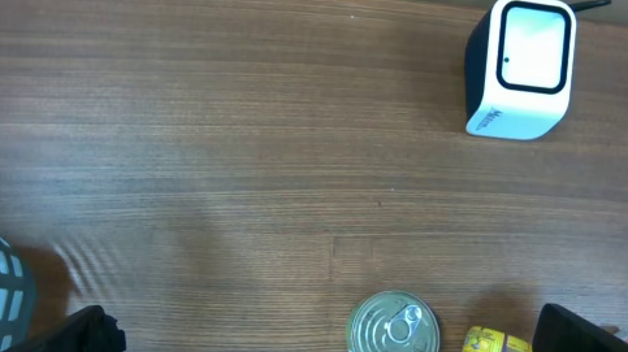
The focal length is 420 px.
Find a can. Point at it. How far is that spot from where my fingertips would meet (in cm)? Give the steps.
Where the fingertips would meet: pixel (319, 328), depth ≈ 9.5 cm
Can: pixel (392, 325), depth ≈ 35.2 cm
Forward = object depth - fingertip depth = 35.2 - 9.5 = 25.7 cm
Right of the fingertips ≈ 5.8 cm
Down from the fingertips ≈ 8.9 cm
Straight-line distance = √(forward² + right² + down²) = √(25.7² + 5.8² + 8.9²) = 27.8 cm
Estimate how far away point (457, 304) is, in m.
0.396
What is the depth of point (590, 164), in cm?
46.0
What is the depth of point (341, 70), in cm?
45.4
